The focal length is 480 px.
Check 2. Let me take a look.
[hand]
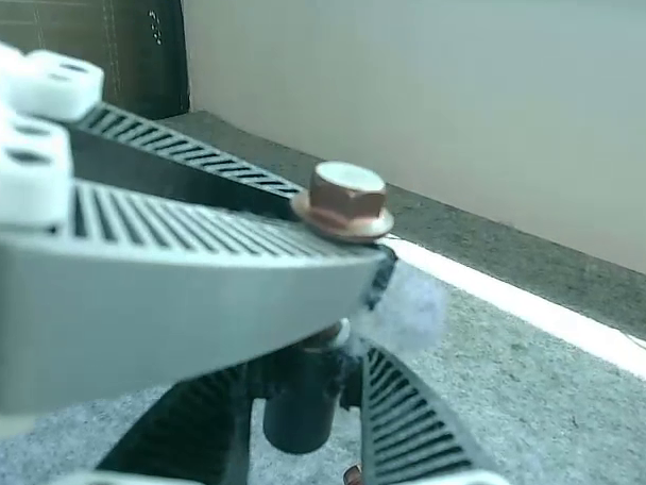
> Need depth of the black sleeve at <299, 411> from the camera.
11.3 centimeters
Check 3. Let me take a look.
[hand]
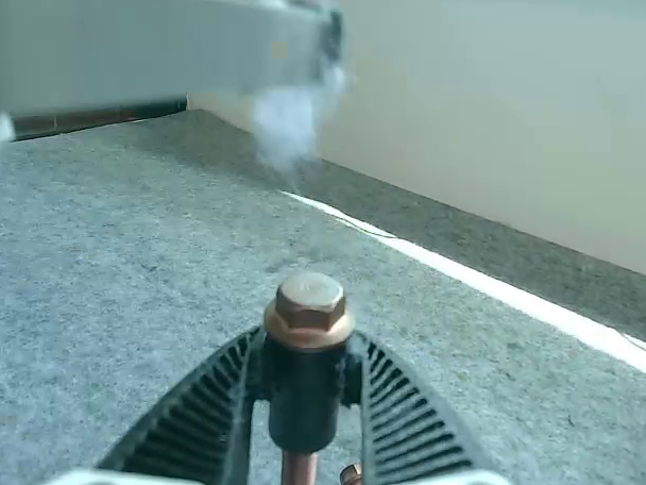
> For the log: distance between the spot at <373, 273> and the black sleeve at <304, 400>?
28.8 centimeters
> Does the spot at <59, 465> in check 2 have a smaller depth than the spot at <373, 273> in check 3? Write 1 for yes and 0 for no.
1
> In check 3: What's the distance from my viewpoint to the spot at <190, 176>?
55.2 centimeters
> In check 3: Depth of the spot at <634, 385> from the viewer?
30.2 centimeters
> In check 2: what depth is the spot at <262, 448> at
24.9 centimeters
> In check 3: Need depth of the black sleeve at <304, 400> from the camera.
11.5 centimeters
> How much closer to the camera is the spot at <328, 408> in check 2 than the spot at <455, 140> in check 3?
38.1 centimeters
